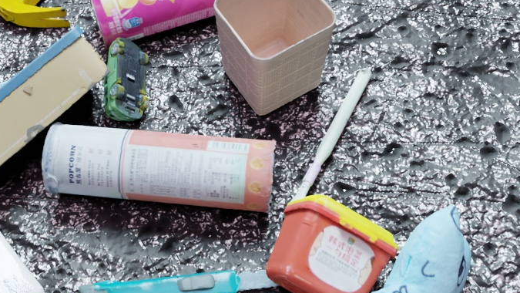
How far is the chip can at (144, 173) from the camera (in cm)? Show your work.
Opposite edges: (42, 155), (272, 176)
Actual size parallel to the image plane ~ 22.0 cm
Size in the image = sqrt((272 - 42)**2 + (176 - 155)**2) = 231 px
Focal length ~ 710 px
Distance from the camera = focal length * actual size / size in the image = 710 * 22.0 / 231 = 67.6 cm
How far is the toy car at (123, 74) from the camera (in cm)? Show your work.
Opposite edges: (126, 39), (123, 121)
Actual size parallel to the image plane ~ 8.6 cm
Size in the image = sqrt((126 - 123)**2 + (121 - 39)**2) = 82 px
Distance from the camera = focal length * actual size / size in the image = 710 * 8.6 / 82 = 74.5 cm
